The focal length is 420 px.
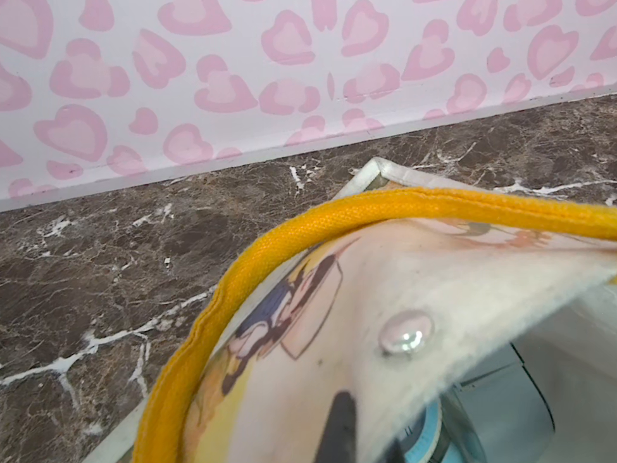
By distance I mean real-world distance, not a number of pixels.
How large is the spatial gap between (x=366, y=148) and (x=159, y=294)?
27.8 cm

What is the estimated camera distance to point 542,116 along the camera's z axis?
522 mm

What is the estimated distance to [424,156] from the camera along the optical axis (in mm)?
504

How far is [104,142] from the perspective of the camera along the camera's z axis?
1.757 ft

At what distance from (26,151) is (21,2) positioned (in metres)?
0.17

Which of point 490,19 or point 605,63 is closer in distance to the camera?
point 490,19

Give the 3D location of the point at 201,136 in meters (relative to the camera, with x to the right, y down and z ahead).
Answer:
(-0.133, -0.115, 0.547)

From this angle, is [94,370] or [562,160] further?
[562,160]

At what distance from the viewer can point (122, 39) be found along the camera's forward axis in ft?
1.47

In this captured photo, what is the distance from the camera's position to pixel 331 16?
1.489 feet

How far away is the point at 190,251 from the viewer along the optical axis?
18.31 inches

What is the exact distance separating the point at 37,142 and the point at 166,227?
187 millimetres

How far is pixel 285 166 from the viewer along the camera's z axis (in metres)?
0.53

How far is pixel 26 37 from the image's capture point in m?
0.44

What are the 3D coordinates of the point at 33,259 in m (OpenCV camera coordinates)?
(-0.282, 0.022, 0.487)

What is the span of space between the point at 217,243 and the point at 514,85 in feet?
1.45

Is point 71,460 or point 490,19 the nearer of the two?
point 71,460
